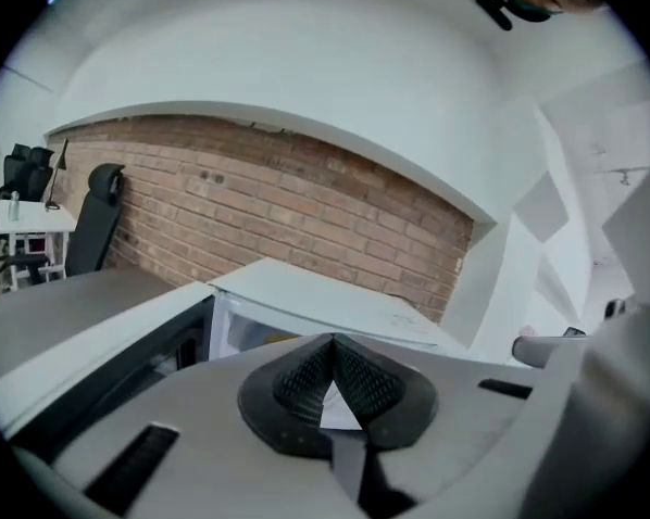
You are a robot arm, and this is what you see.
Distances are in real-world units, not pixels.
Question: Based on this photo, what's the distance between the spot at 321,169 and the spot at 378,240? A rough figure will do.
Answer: 0.32 metres.

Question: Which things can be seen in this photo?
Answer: A brick wall, a white boxy appliance, black office chairs, a white desk with a bottle on it, and a gripper with dark fingers are in view.

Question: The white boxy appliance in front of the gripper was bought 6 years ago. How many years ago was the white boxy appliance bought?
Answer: 6 years ago

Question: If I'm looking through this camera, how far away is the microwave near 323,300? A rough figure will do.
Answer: 0.27 metres.

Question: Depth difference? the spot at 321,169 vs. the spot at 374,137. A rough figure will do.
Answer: 0.14 metres.

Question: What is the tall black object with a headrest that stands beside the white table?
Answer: It is an office chair.

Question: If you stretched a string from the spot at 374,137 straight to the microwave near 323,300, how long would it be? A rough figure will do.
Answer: 0.46 metres.

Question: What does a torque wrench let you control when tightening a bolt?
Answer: It lets you control how much turning force is applied to the bolt.

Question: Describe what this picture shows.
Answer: A wide-angle view from a gripper shows it facing an open white appliance in a bright office-like room.

